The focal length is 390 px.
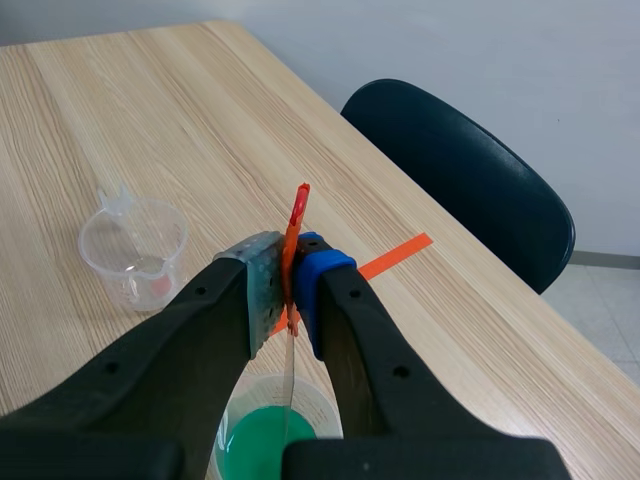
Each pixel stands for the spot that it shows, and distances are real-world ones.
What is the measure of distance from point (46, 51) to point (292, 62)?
1.553 ft

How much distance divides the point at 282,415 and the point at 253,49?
689 millimetres

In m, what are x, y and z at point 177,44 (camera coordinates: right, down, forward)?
(-0.281, -0.366, 0.733)

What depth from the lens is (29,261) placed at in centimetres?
41.6

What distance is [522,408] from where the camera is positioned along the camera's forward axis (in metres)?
0.411

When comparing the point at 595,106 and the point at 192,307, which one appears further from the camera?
the point at 595,106

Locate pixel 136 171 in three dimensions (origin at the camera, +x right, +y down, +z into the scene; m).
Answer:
(-0.254, -0.089, 0.521)

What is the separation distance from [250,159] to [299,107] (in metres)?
0.163

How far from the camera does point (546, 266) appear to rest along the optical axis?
1.701ft

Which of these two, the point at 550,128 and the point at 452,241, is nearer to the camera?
the point at 452,241

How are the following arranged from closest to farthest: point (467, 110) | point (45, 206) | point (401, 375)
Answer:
1. point (401, 375)
2. point (45, 206)
3. point (467, 110)

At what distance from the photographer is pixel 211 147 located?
22.66 inches

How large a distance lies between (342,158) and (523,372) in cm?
38.1

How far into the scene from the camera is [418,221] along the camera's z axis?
55.7 cm

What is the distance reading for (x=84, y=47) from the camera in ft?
2.219

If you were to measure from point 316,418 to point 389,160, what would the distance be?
0.424 meters

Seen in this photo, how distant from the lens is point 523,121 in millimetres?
1034

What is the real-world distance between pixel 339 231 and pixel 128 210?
0.253 m

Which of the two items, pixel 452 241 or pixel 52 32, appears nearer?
pixel 452 241

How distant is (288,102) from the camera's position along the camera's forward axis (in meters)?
0.680

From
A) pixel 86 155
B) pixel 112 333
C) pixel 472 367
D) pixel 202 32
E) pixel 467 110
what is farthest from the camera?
pixel 467 110

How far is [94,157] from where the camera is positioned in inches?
20.60

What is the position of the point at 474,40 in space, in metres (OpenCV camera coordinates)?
(0.334, -0.443, 0.870)
